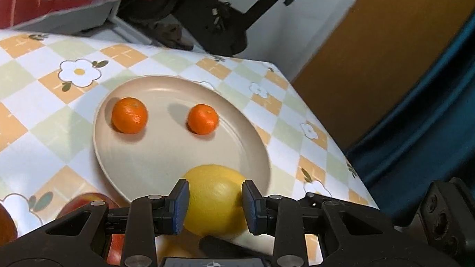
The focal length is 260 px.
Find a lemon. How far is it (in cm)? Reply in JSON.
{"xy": [216, 213], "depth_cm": 14.3}
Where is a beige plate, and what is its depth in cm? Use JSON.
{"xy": [145, 163], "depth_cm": 24.7}
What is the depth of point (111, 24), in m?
1.222
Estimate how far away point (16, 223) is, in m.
0.150
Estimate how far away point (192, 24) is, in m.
1.206
